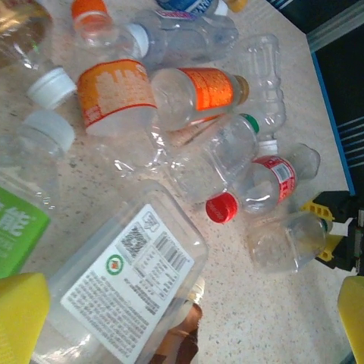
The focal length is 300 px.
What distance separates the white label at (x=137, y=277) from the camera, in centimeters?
Looks like 19.2 cm.
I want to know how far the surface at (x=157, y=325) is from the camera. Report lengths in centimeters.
The depth is 19.1 cm.
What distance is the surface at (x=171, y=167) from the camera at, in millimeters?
292 mm.
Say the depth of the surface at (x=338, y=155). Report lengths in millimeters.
It's 685 mm away.
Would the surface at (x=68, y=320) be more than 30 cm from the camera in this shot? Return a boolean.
false
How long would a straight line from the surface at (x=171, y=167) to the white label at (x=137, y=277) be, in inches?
5.0 in or so.
